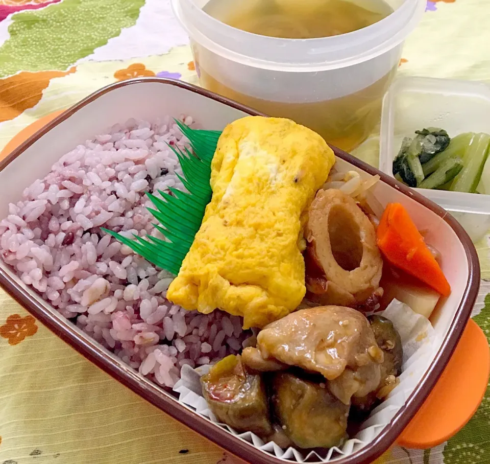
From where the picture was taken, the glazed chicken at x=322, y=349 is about 10 inches away.
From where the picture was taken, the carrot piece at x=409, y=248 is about 11 inches away.
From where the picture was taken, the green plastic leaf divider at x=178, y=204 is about 12 inches away.
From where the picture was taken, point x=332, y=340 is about 10 inches away.
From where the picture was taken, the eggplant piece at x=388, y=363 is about 10 inches away.
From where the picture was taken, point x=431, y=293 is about 11 inches away.
